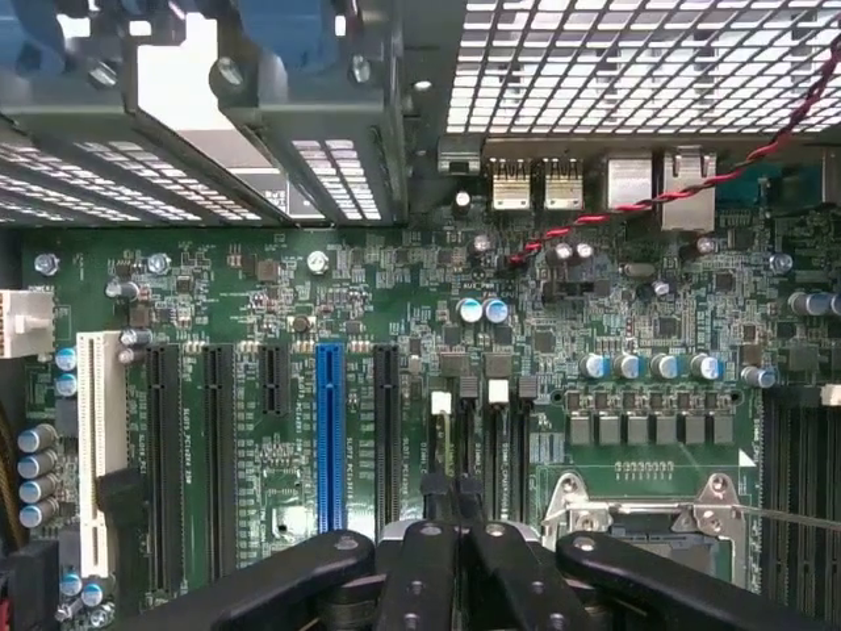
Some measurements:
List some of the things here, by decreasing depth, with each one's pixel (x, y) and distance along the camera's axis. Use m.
- black memory slot: [388, 438], 0.186 m
- cylindrical capacitor: [800, 303], 0.186 m
- black memory slot: [164, 443], 0.185 m
- black expansion slot: [273, 359], 0.185 m
- cylindrical capacitor: [41, 437], 0.184 m
- cylindrical capacitor: [33, 490], 0.184 m
- cylindrical capacitor: [33, 515], 0.183 m
- black memory slot: [217, 359], 0.183 m
- blue expansion slot: [330, 377], 0.183 m
- cylindrical capacitor: [30, 467], 0.183 m
- cylindrical capacitor: [469, 310], 0.183 m
- cylindrical capacitor: [760, 377], 0.183 m
- cylindrical capacitor: [593, 366], 0.182 m
- cylindrical capacitor: [703, 366], 0.182 m
- cylindrical capacitor: [496, 312], 0.182 m
- cylindrical capacitor: [664, 366], 0.182 m
- cylindrical capacitor: [626, 366], 0.182 m
- cylindrical capacitor: [129, 337], 0.179 m
- cylindrical capacitor: [559, 254], 0.178 m
- white expansion slot: [101, 379], 0.177 m

